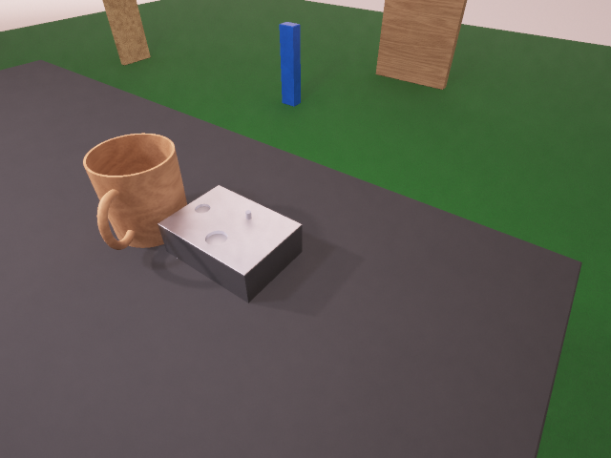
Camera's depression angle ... 41 deg
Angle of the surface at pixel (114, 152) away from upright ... 1 deg
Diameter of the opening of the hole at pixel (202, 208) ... 18mm
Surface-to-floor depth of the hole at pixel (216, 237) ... 4mm
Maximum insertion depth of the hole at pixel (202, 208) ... 4mm
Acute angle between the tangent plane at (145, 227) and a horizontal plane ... 88 deg
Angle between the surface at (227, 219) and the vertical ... 90 deg
